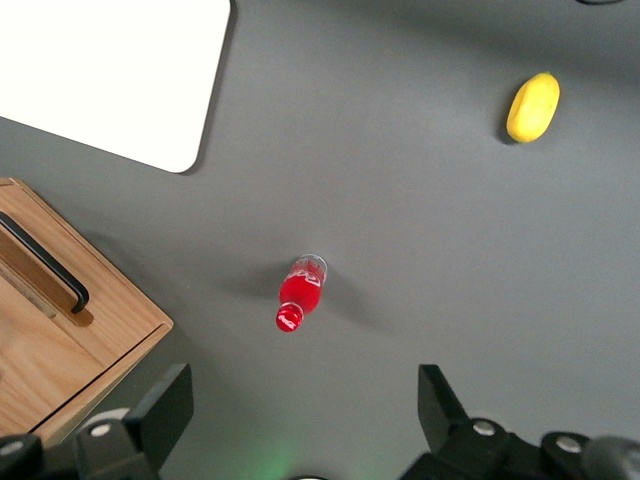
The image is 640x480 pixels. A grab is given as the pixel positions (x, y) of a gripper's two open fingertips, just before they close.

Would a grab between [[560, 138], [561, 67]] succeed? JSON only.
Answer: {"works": false, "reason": "slips"}

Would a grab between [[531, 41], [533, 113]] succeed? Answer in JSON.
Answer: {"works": false, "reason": "finger_hits_object"}

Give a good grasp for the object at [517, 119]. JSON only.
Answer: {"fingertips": [[502, 96], [556, 121]]}

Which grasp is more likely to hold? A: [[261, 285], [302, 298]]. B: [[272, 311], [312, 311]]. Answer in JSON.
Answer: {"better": "B", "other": "slips"}

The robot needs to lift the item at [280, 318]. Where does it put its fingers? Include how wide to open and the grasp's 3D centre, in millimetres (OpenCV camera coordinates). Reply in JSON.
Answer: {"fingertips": [[272, 303], [312, 318]], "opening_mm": 50, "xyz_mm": [-38, 82, 448]}

